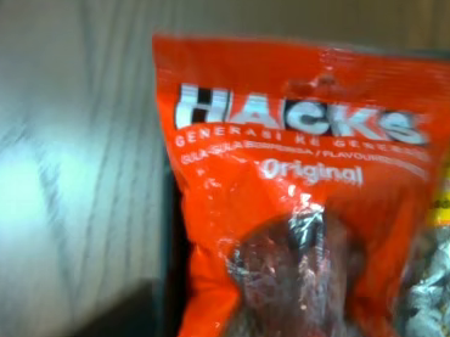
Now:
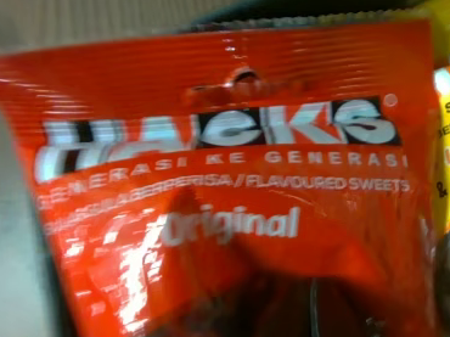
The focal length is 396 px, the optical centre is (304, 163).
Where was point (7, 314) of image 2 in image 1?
[4, 210]
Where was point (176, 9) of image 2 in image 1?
[238, 12]
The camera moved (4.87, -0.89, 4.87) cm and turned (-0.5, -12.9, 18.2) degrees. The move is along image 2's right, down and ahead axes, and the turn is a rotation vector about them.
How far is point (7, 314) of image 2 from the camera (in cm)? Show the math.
Match in image 1: (4, 210)
Lens distortion: small
Without the rotation = (4, 210) rotated by (0.5, 12.9, -18.2) degrees = (149, 268)
Shift in x = 149 - 7 = 142 px
Pixels from centre = 149 - 304 = -155 px
Depth = (focal length * move right - pixels from centre * move ahead) / shift = (396 * 4.87 - (-155) * 4.87) / 142 = (1928.52 - (-754.85)) / 142 = 2683.37 / 142 = 18.9 cm
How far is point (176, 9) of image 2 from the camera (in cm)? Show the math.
Match in image 1: (238, 12)
Lens distortion: small
Without the rotation = (238, 12) rotated by (0.5, 12.9, -18.2) degrees = (283, 26)
Shift in x = 283 - 176 = 107 px
Pixels from centre = 283 - 304 = -21 px
Depth = (focal length * move right - pixels from centre * move ahead) / shift = (396 * 4.87 - (-21) * 4.87) / 107 = (1928.52 - (-102.27)) / 107 = 2030.79 / 107 = 19.0 cm
